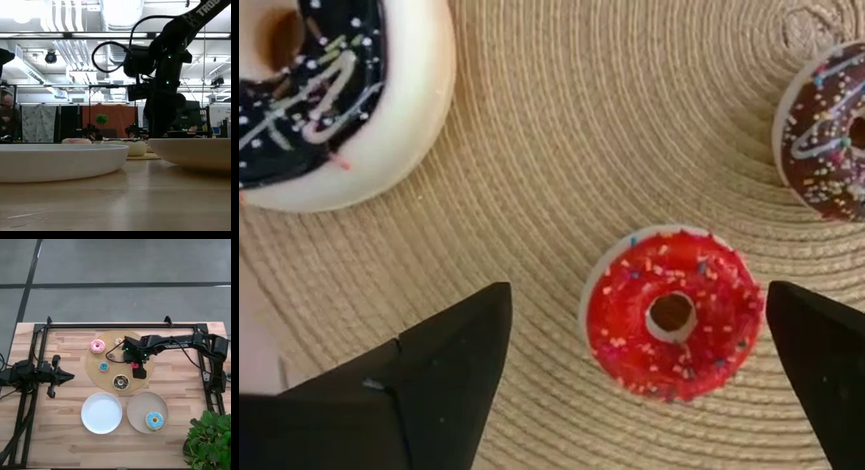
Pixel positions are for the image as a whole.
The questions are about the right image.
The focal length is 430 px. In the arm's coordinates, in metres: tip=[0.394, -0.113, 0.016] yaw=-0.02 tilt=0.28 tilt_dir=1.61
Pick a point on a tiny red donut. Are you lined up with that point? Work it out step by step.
Tiny red donut: pixel (674, 313)
Going straight down, the gripper lands at: (650, 301)
Gap right in the picture ~ 0.008 m
Gap up in the picture ~ -0.007 m
Picture right, in the arm's axes = (cos(yaw), sin(yaw)) = (cos(-0.02), sin(-0.02)) = (1.000, -0.020)
Picture up, in the arm's axes = (-sin(yaw), cos(yaw)) = (0.020, 1.000)
Move = gap right * picture right + gap up * picture up = 0.008 * (1.000, -0.020) + (-0.007) * (0.020, 1.000) = (0.008, -0.007) m
New position = tip + move = (0.394, -0.113) + (0.008, -0.007) = (0.402, -0.120) m
Distance to move = sqrt(0.008**2 + (-0.007)**2) = 0.011 m
Lined up (within 0.02 m)? 0.011 < 0.02, so yes
